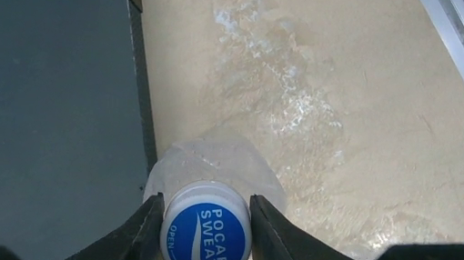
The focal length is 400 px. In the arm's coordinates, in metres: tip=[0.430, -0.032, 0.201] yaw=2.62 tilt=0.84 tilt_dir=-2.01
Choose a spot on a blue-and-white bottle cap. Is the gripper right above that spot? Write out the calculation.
Blue-and-white bottle cap: pixel (206, 240)
Where the gripper would land: (208, 208)
Offset right in the picture: about 0.002 m
Offset up in the picture: about -0.006 m
Picture right, in the arm's axes = (cos(yaw), sin(yaw)) = (cos(2.62), sin(2.62)) = (-0.867, 0.498)
Picture up, in the arm's axes = (-sin(yaw), cos(yaw)) = (-0.498, -0.867)
Move = offset right * picture right + offset up * picture up = 0.002 * (-0.867, 0.498) + (-0.006) * (-0.498, -0.867) = (0.001, 0.006) m
Target = tip + move = (0.430, -0.032) + (0.001, 0.006) = (0.431, -0.026) m
Distance to move = sqrt(0.001^2 + 0.006^2) = 0.006 m
Lined up (within 0.02 m)? 0.006 < 0.02, so yes
